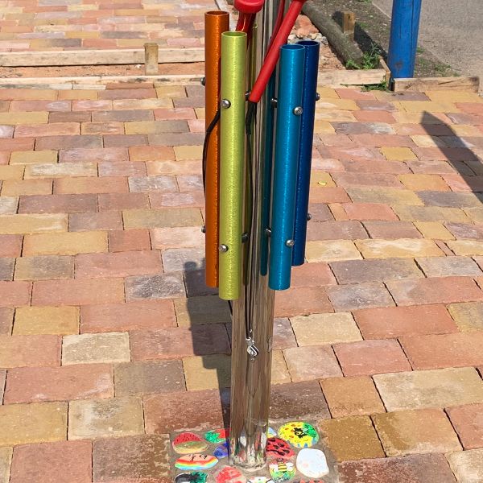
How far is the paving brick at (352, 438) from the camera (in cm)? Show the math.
Opposite edges: (320, 423), (384, 455)
Real span ≈ 32.4 cm
Span in the image = √((384 − 320)² + (455 − 423)²) = 72 px
Focal length ≈ 850 px
Depth = focal length × real span / span in the image = 850 × 32.4 / 72 = 382.5 cm
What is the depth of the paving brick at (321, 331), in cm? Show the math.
Opposite edges: (293, 332), (356, 325)
Real span ≈ 34.6 cm
Span in the image = √((356 − 293)² + (332 − 325)²) = 63 px
Depth = focal length × real span / span in the image = 850 × 34.6 / 63 = 466.8 cm
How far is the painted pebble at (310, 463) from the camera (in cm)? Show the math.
Opposite edges: (295, 463), (327, 463)
Real span ≈ 13.5 cm
Span in the image = 327 − 295 = 32 px
Depth = focal length × real span / span in the image = 850 × 13.5 / 32 = 358.6 cm
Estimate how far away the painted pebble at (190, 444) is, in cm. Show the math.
Opposite edges: (171, 445), (206, 442)
Real span ≈ 15.3 cm
Span in the image = √((206 − 171)² + (445 − 442)²) = 35 px
Depth = focal length × real span / span in the image = 850 × 15.3 / 35 = 371.6 cm
